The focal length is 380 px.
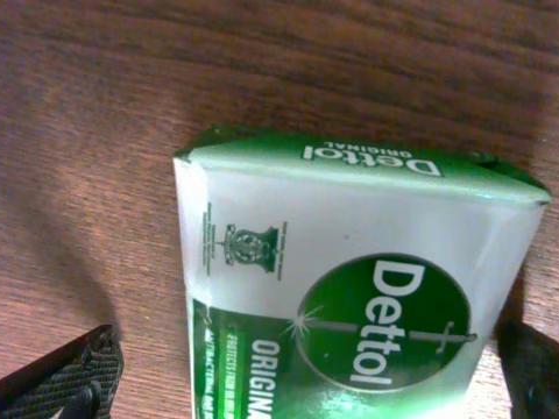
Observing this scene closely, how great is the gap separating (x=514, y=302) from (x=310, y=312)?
6.0 centimetres

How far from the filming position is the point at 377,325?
61 millimetres

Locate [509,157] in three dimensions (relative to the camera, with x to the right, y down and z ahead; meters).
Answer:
(0.048, -0.011, 0.075)

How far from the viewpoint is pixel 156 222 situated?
89 millimetres

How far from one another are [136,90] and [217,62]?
1.8 cm

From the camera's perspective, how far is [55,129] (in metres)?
0.082

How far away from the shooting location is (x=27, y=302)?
0.103 m

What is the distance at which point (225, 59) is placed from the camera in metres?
0.073

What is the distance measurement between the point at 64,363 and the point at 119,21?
0.068 metres

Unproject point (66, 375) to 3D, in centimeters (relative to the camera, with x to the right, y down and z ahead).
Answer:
(-4.3, 3.4, 8.0)

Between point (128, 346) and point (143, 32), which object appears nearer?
point (143, 32)

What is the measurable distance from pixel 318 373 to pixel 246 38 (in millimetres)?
62

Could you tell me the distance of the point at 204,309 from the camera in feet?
0.209

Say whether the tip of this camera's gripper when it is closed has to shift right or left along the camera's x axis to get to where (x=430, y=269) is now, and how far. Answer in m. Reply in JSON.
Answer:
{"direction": "right", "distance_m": 0.017}

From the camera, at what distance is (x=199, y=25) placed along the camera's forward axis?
0.233ft

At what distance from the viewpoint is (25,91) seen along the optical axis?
0.260 ft

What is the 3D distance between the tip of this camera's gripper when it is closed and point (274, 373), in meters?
0.029

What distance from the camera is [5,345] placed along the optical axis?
110 millimetres

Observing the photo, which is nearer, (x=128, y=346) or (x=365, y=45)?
(x=365, y=45)

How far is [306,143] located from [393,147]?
18mm

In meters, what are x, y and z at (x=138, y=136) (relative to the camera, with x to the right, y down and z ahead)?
(-0.030, -0.015, 0.081)

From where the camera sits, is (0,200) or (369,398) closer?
(369,398)

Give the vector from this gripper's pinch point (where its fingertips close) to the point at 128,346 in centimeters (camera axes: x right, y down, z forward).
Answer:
(-4.7, 0.3, 1.1)

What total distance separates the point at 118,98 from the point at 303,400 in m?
0.069
